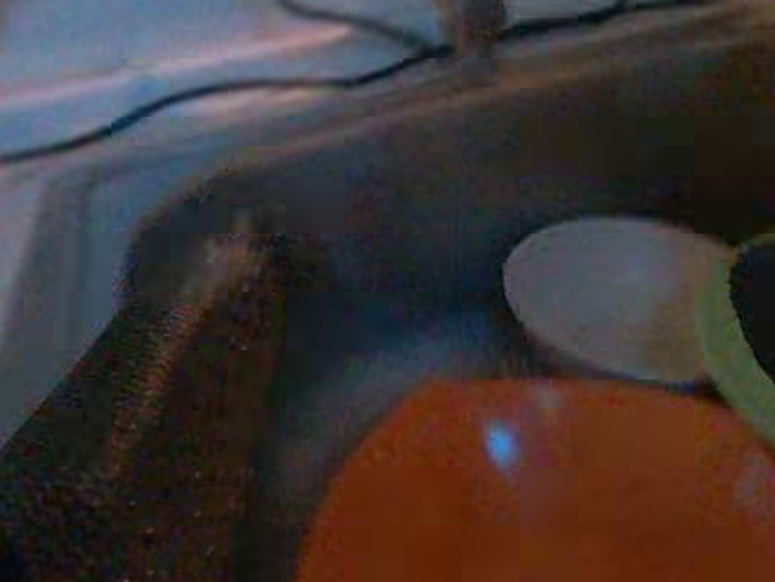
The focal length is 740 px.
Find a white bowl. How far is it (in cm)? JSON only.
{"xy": [604, 291], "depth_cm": 43.5}
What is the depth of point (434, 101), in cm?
44.3
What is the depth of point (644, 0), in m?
0.572
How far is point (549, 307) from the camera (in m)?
0.420
